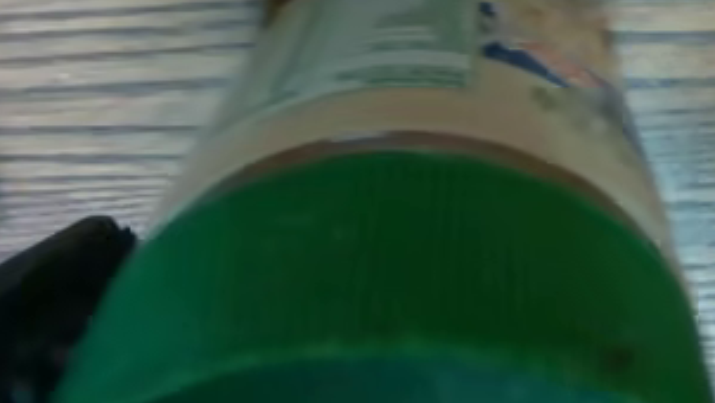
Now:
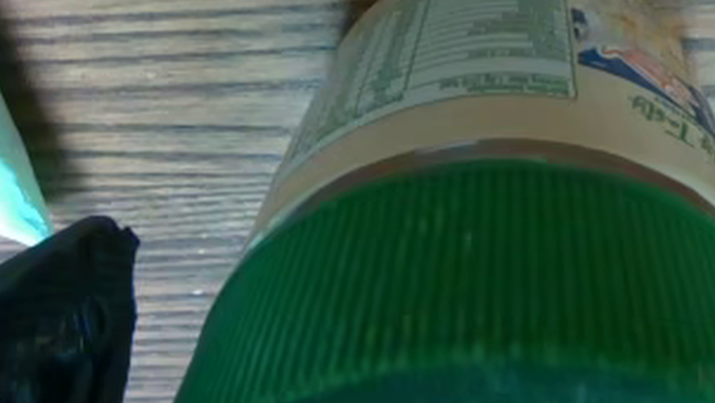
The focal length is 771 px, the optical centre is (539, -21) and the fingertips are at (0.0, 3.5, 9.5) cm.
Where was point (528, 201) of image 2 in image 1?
[404, 192]
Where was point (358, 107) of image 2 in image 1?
[259, 103]
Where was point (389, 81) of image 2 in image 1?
[292, 76]
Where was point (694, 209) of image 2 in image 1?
[584, 199]
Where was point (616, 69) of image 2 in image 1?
[520, 61]
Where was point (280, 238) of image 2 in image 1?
[164, 234]
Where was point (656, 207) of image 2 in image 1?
[542, 197]
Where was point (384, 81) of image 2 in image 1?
[287, 76]
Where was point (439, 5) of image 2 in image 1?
[349, 0]
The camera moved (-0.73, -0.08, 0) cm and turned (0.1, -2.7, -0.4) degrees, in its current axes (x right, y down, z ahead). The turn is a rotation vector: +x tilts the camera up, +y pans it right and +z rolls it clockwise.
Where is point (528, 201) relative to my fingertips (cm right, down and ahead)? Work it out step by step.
Same point in image 1: (404, 192)
Lens distortion: small
Corrected for the turn = (404, 192) rotated by (-0.1, 2.7, 0.4) degrees = (440, 191)
Shift in x = 440 - 528 = -88 px
Pixels from centre = 440 - 539 = -99 px
Depth = (focal length * move right - pixels from centre * move ahead) / shift = (771 * (-0.73) - (-99) * 0) / (-88) = (-562.83 - 0) / (-88) = -562.83 / (-88) = 6.4 cm
Right of the camera = (x - centre x) * depth / focal length = (528 - 539) * 6.4 / 771 = -0.1 cm
Down from the camera = (y - centre y) * depth / focal length = (201 - (-21)) * 6.4 / 771 = 1.8 cm
From the fingertips = (right, down, depth) - fingertips = (-0.1, 1.8, 6.4) - (0.0, 3.5, 9.5) = (-0.1, -1.7, -3.1) cm
If I closed now, would that point be between the fingertips? no
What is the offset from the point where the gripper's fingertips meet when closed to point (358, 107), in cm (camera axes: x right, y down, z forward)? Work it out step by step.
Same point in image 1: (259, 103)
Lens distortion: small
Corrected for the turn = (259, 103) rotated by (-0.1, 2.7, 0.4) degrees = (299, 101)
Shift in x = 299 - 358 = -59 px
Pixels from centre = 299 - 539 = -240 px
Depth = (focal length * move right - pixels from centre * move ahead) / shift = (771 * (-0.73) - (-240) * 0) / (-59) = (-562.83 - 0) / (-59) = -562.83 / (-59) = 9.5 cm
Right of the camera = (x - centre x) * depth / focal length = (358 - 539) * 9.5 / 771 = -2.2 cm
Down from the camera = (y - centre y) * depth / focal length = (107 - (-21)) * 9.5 / 771 = 1.6 cm
From the fingertips = (right, down, depth) - fingertips = (-2.2, 1.6, 9.5) - (0.0, 3.5, 9.5) = (-2.2, -1.9, 0.0) cm
If I closed now, would that point be between the fingertips? maybe
